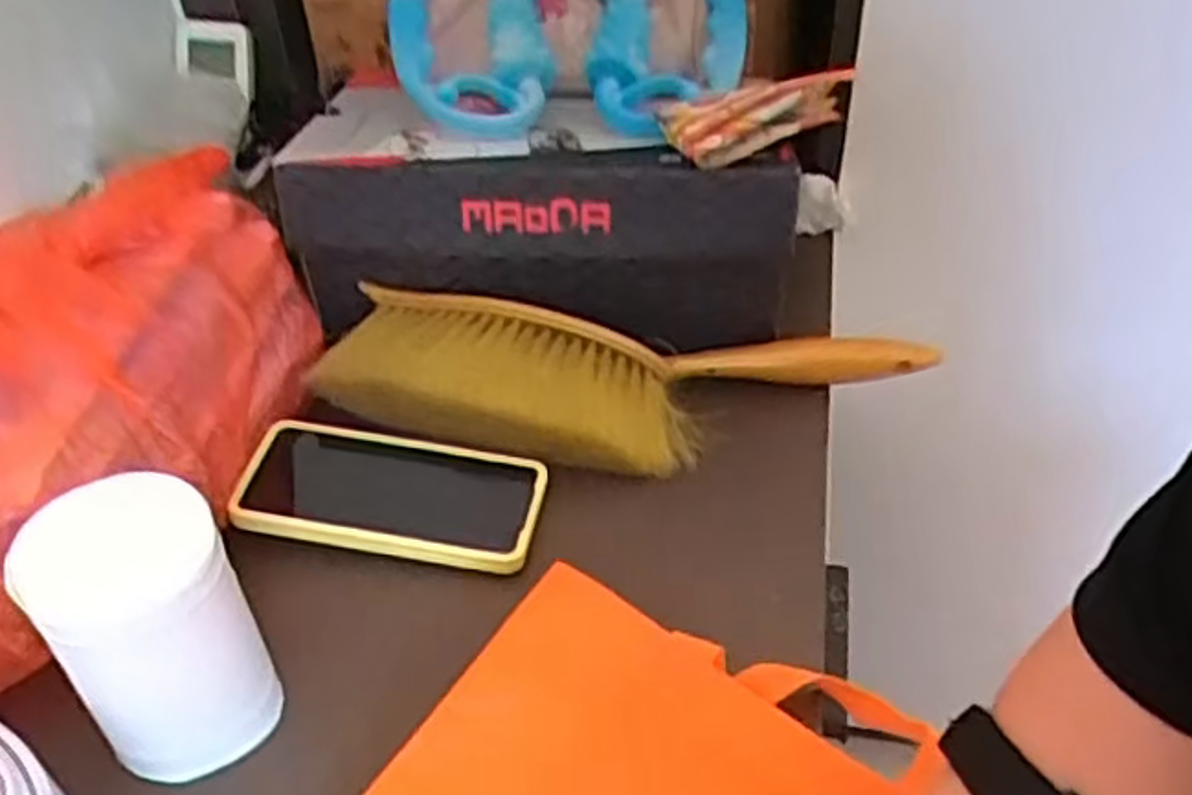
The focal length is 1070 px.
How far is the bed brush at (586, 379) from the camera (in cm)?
66.3
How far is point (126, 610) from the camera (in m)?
0.447
